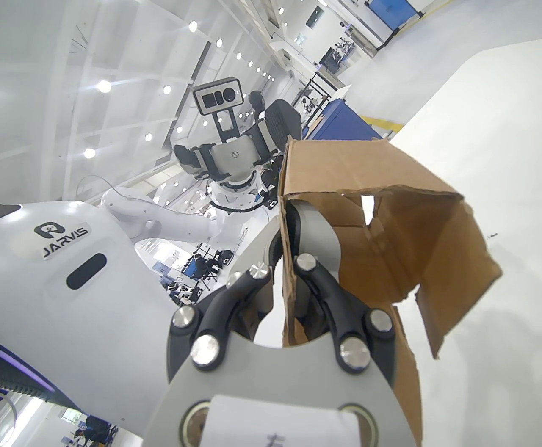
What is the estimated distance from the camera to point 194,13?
12.282 feet

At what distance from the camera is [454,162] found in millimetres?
400

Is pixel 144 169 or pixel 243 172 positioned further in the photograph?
pixel 144 169

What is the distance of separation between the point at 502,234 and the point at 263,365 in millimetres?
364

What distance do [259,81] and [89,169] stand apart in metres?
5.16

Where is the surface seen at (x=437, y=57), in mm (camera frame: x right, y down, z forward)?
(1959, -1968, 2429)

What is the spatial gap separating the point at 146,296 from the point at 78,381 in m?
0.14

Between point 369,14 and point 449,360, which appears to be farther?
point 369,14

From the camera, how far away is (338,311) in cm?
6.9

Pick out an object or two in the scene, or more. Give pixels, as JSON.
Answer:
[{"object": "carton", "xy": [381, 200]}]

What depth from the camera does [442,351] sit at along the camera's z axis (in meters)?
0.24

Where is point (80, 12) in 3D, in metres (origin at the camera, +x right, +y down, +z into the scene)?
(-2.600, -2.603, 2.189)

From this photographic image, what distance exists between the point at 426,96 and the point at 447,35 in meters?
1.39

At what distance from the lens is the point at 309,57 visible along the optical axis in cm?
586.6

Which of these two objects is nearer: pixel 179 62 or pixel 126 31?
pixel 126 31

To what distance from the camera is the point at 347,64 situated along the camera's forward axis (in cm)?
544.3

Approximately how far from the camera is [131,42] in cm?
305.0

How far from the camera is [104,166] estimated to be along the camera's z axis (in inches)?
159.72
